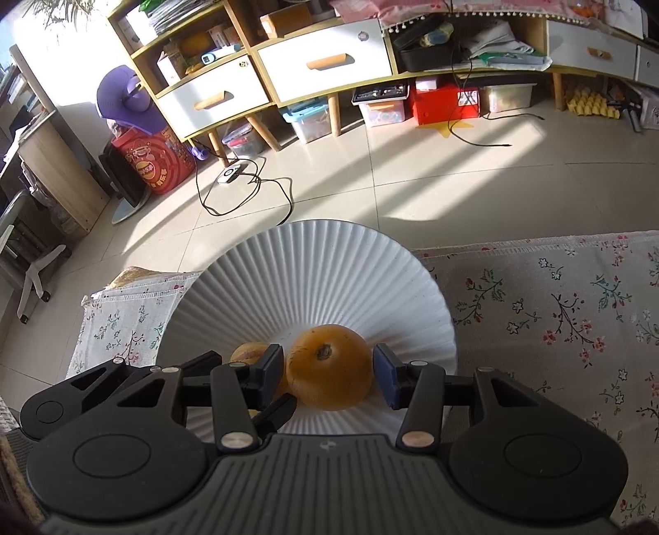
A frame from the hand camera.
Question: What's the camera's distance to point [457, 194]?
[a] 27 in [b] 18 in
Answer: [a] 27 in

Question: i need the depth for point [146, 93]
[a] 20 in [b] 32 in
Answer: [b] 32 in

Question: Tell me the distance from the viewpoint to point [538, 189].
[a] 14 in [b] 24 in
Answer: [b] 24 in

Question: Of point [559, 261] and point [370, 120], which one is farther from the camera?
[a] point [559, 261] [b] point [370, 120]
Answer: [b] point [370, 120]

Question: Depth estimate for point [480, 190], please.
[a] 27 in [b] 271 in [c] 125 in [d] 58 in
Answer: [a] 27 in

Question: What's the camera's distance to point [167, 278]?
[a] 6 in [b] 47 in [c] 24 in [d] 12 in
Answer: [d] 12 in

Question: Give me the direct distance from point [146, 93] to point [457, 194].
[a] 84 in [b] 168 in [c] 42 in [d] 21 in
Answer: [c] 42 in

